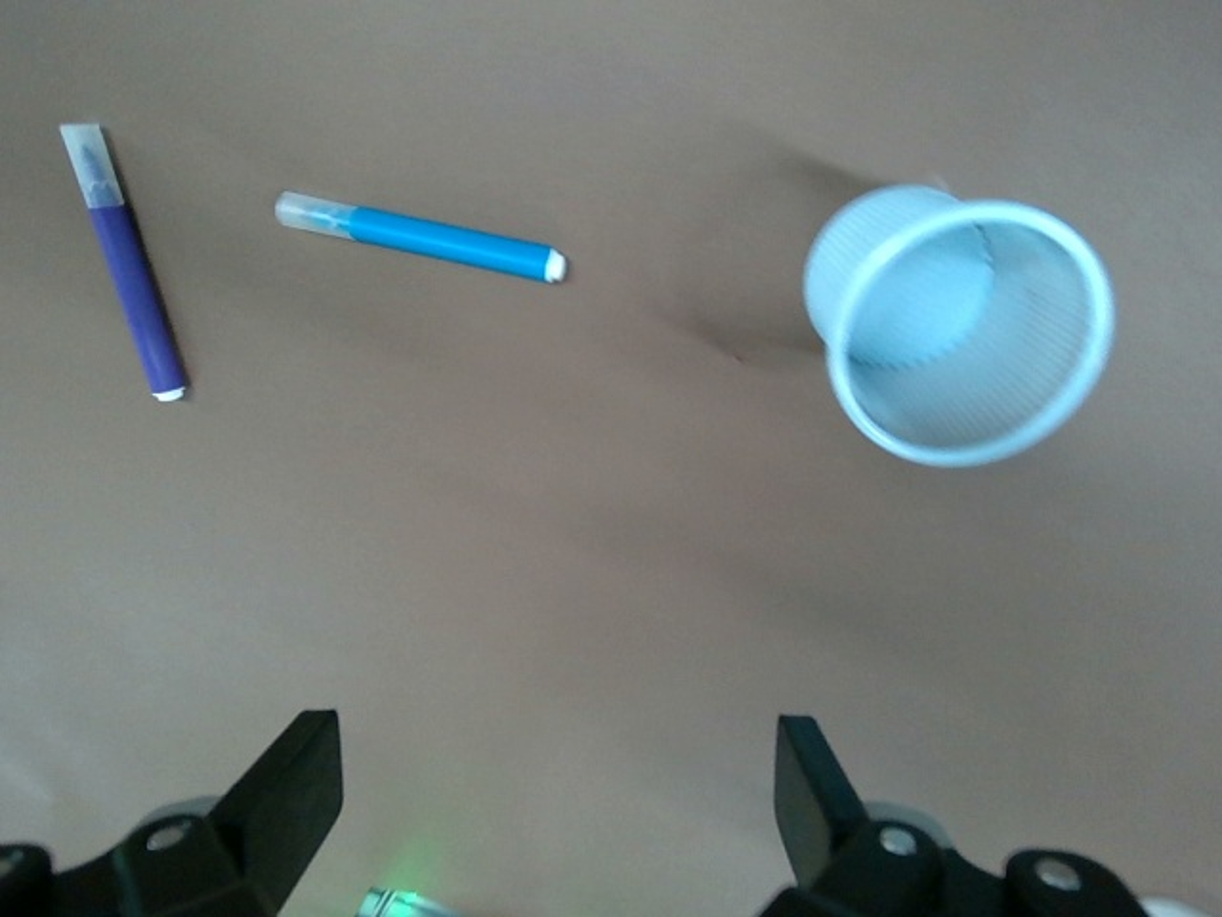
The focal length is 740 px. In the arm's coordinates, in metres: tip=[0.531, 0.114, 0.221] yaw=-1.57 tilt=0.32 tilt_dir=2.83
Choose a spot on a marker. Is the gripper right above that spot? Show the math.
Marker: pixel (83, 138)
Where the gripper would land: (634, 394)
Gap right in the image: about -0.253 m
Gap up in the image: about 0.122 m
Image right, in the arm's axes = (cos(yaw), sin(yaw)) = (cos(-1.57), sin(-1.57)) = (0.001, -1.000)
Image up, in the arm's axes = (-sin(yaw), cos(yaw)) = (1.000, 0.001)
Move = gap right * image right + gap up * image up = -0.253 * (0.001, -1.000) + 0.122 * (1.000, 0.001) = (0.122, 0.253) m
Target = tip + move = (0.531, 0.114) + (0.122, 0.253) = (0.653, 0.367) m
Distance to move = sqrt(0.122^2 + 0.253^2) = 0.281 m
Lined up (within 0.02 m)? 0.281 >= 0.02, so no
